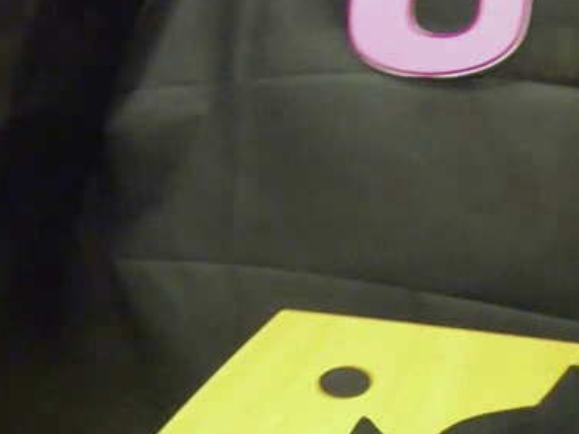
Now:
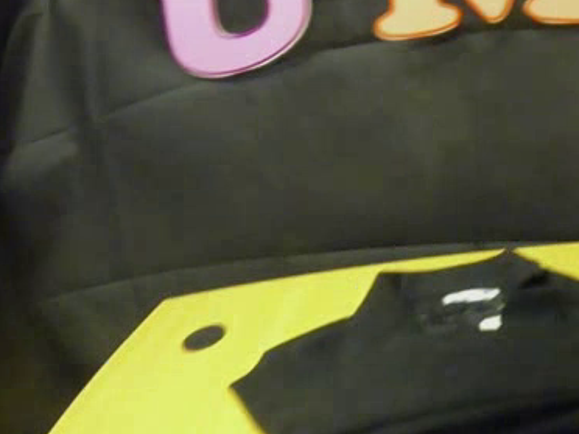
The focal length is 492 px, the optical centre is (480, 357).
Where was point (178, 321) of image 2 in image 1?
[306, 345]
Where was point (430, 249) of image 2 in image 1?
[577, 328]
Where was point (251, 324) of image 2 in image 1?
[401, 379]
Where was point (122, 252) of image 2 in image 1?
[229, 236]
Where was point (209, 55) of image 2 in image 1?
[393, 47]
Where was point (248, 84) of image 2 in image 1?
[429, 92]
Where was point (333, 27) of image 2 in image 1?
[543, 57]
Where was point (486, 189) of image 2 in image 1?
out of view
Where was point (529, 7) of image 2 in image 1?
out of view
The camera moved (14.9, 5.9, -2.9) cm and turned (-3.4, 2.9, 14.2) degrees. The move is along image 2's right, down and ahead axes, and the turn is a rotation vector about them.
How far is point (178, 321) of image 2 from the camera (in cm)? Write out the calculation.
Match in image 1: (306, 345)
Lens distortion: too large to triangulate
Estimated depth ≈ 48.5 cm
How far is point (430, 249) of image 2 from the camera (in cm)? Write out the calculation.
Match in image 1: (577, 328)
Lens distortion: too large to triangulate
Estimated depth ≈ 70.4 cm
